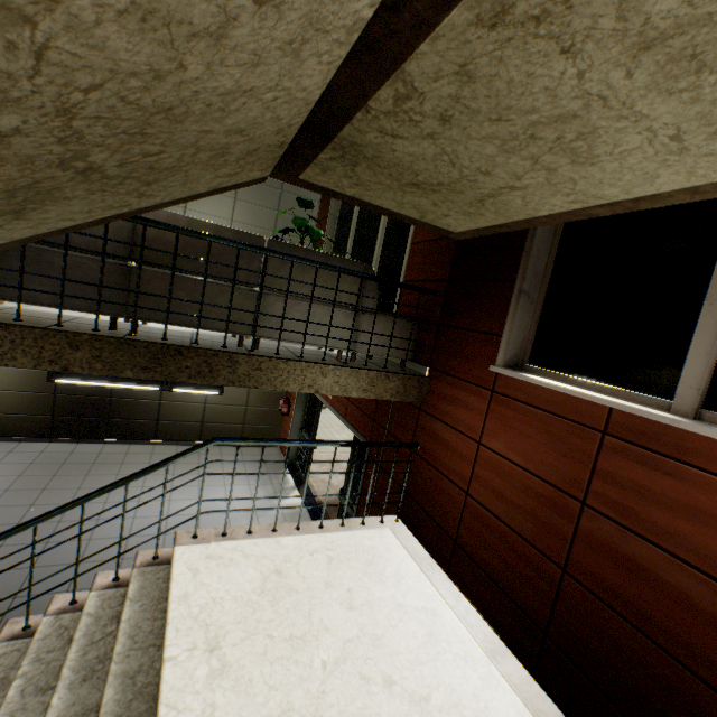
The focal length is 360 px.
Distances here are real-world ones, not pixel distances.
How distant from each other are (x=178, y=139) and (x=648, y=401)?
3.02 metres

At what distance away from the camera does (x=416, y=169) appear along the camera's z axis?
237cm

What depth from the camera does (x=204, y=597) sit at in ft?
8.86

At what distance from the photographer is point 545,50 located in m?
1.23

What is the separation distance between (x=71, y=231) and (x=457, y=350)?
3.42 m

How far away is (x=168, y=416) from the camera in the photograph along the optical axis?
28.6 ft

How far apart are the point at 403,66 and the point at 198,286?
2511mm

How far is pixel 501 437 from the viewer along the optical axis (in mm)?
3092

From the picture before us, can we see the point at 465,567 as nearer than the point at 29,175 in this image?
No

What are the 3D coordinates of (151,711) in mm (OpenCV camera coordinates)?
(-1200, 2053, 2082)

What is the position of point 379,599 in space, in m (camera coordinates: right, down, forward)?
(0.17, 2.03, 3.01)

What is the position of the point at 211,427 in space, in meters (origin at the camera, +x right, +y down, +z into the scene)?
(-3.77, 1.76, 9.16)

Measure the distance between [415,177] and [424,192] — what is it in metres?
0.26

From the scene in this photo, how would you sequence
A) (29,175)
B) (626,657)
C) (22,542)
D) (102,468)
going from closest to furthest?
(29,175)
(626,657)
(22,542)
(102,468)

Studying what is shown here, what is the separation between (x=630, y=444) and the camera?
2203 mm

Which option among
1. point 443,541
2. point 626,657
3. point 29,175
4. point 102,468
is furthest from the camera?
point 102,468

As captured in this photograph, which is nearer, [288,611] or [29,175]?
[29,175]

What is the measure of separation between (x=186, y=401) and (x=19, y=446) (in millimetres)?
3233

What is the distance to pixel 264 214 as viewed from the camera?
8.70 meters

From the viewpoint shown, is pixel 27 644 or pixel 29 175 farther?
pixel 27 644

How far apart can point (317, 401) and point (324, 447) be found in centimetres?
434

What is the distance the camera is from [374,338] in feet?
13.4

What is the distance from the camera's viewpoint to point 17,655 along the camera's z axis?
8.87ft
